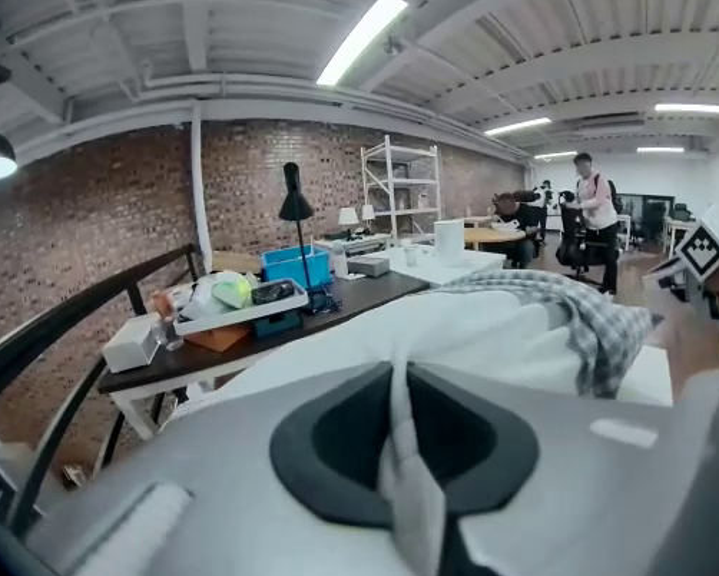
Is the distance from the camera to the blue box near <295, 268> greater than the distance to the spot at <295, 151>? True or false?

false

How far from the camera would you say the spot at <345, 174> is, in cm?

roughly 280.6 cm

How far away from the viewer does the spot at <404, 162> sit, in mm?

roughly 3172 mm

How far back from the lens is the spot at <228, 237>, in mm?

roughly 2358 mm

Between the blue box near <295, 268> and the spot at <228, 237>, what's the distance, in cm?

roughly 195.3 cm

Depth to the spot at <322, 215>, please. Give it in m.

roughly 2.819 m

